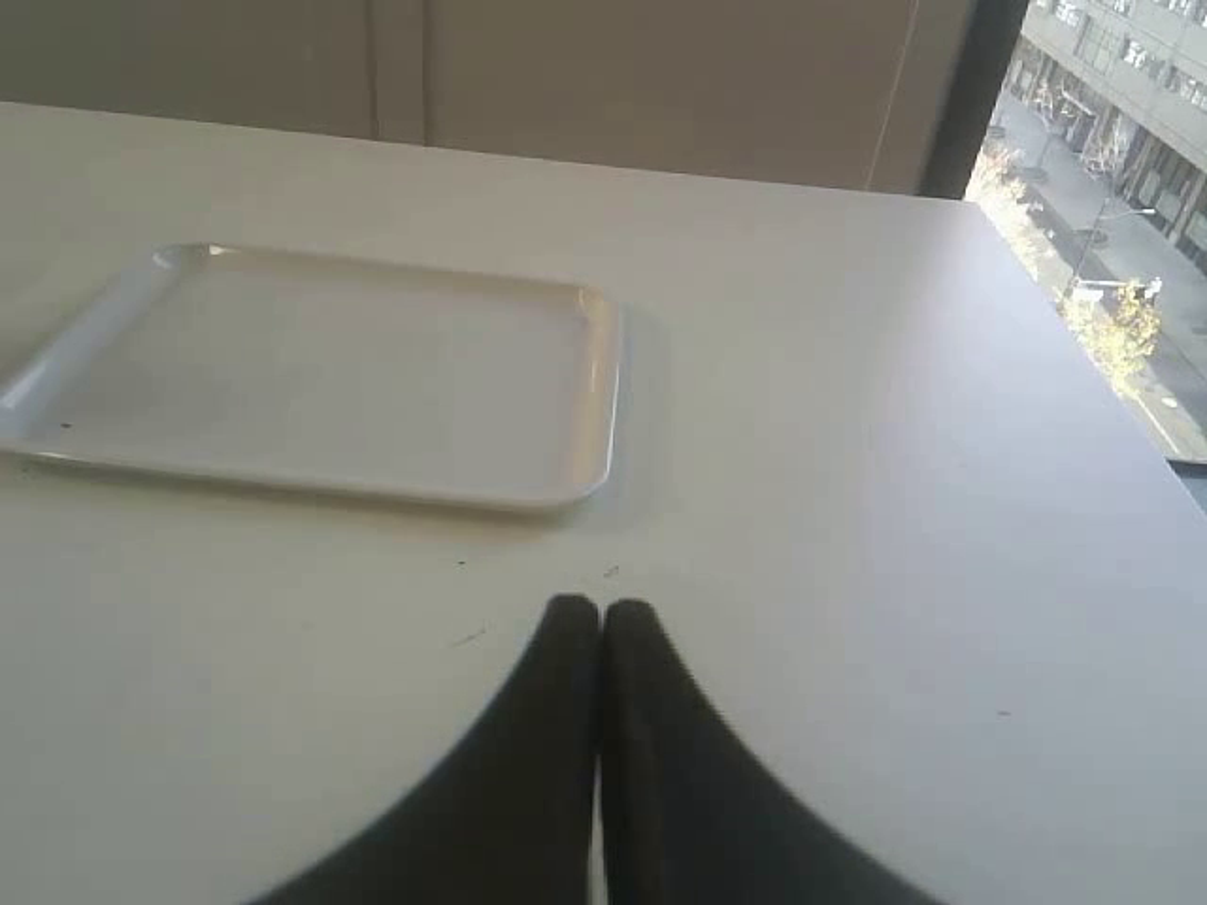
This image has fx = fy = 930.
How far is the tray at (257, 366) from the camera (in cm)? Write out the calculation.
Real span: about 27.7 cm
Edge pixels: (50, 344), (613, 404)
Span in the image = sqrt((613 - 50)^2 + (404 - 344)^2) = 566 px
Depth = focal length * real span / span in the image = 930 * 27.7 / 566 = 45.5 cm
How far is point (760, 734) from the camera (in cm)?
29.0
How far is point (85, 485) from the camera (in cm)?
37.4
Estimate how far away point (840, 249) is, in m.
0.604
